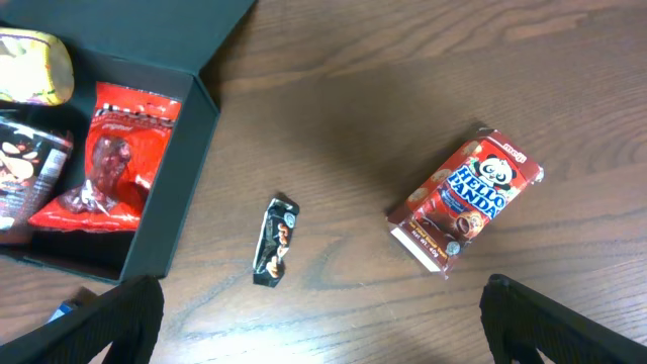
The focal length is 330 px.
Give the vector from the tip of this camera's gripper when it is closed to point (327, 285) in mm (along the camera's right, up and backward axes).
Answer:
(7, -69, -230)

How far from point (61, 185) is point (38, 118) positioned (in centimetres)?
7.1

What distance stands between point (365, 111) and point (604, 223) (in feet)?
0.940

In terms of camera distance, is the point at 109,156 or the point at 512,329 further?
the point at 109,156

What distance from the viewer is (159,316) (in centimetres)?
9.5

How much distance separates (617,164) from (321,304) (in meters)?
0.366

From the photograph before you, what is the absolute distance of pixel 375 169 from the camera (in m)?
0.353

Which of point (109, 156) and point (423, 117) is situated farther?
point (423, 117)

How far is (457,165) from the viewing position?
0.318 m

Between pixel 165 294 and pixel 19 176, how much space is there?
159 millimetres

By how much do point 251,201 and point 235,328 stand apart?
0.402 ft

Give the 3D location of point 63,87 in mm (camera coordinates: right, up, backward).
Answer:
(-214, 77, -270)

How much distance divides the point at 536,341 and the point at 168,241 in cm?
29.9

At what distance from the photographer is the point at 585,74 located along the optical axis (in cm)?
39.2

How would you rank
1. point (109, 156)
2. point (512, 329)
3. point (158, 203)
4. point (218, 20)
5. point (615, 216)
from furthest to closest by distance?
point (615, 216) > point (218, 20) > point (109, 156) > point (158, 203) > point (512, 329)

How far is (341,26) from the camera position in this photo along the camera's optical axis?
1.276 feet

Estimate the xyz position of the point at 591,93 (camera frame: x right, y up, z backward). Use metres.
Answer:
(0.323, 0.104, -0.387)

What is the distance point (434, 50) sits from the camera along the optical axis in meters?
0.389

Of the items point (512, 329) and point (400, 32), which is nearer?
point (512, 329)

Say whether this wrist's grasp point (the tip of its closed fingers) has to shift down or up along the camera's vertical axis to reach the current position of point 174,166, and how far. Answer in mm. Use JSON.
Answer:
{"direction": "up", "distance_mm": 47}

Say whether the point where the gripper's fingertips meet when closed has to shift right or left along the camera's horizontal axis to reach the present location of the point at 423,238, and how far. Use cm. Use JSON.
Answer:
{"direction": "right", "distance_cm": 9.3}

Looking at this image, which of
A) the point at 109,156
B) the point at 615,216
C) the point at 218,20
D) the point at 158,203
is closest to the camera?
the point at 158,203

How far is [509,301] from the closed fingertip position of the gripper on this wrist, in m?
0.050

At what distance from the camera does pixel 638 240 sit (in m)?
0.351

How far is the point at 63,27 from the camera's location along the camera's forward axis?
0.290 meters

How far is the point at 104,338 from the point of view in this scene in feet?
0.235

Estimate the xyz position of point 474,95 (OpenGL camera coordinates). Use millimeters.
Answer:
(179, 98, -378)
